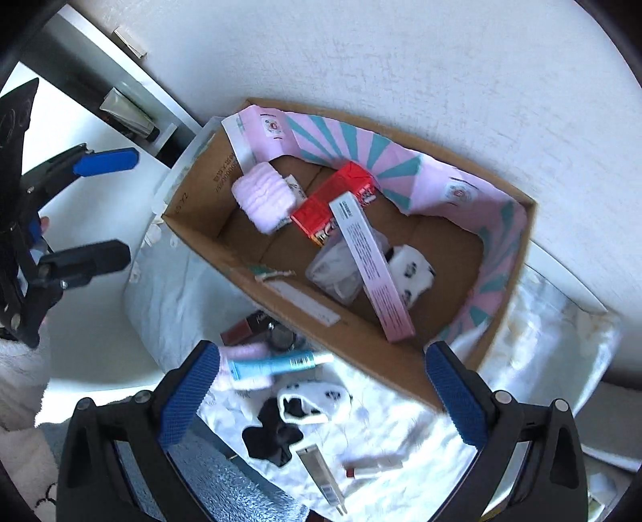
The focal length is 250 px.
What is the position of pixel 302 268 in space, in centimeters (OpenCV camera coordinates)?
(-1.9, 0.1, 27.4)

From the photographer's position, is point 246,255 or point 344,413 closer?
point 344,413

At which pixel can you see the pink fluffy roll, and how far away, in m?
[245,355], 0.233 m

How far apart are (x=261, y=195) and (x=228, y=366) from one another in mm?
184

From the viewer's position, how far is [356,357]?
0.509 ft

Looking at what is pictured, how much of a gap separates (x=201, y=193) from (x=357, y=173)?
183 millimetres

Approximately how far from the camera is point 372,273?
0.218 m

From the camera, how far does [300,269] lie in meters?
0.274

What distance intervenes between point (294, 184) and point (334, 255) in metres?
0.097

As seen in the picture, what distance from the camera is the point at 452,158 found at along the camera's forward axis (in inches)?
6.55

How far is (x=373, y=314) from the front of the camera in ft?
0.802

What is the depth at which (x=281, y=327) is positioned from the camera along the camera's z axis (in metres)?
0.252

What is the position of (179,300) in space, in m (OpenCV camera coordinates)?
(-0.199, 0.047, 0.306)

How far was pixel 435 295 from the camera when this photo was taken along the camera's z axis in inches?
9.22

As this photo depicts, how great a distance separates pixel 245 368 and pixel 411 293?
0.178 meters

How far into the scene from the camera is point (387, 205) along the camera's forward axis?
26.8 centimetres

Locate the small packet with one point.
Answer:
(296,188)
